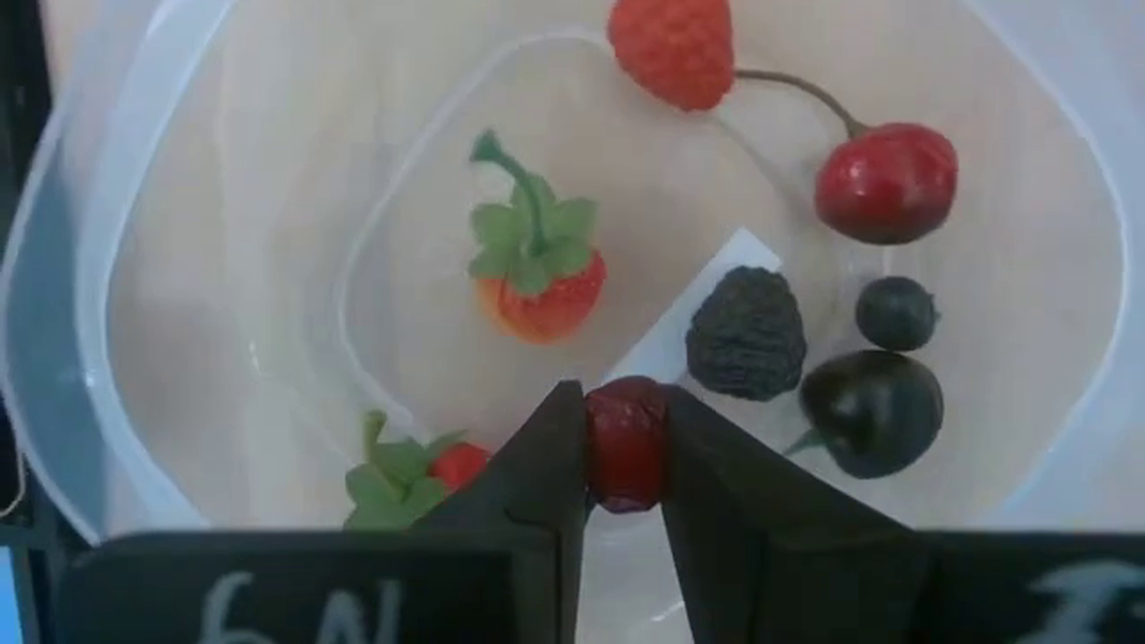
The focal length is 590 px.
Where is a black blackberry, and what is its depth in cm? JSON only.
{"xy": [746, 335], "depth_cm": 12.1}
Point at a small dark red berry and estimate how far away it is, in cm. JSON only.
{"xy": [625, 439], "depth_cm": 9.3}
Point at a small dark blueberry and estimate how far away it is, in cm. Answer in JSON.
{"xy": [895, 312], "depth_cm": 11.6}
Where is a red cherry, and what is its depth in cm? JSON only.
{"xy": [888, 179], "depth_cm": 10.4}
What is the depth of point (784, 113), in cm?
13.3
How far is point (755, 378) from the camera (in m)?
0.12
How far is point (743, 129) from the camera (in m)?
0.13
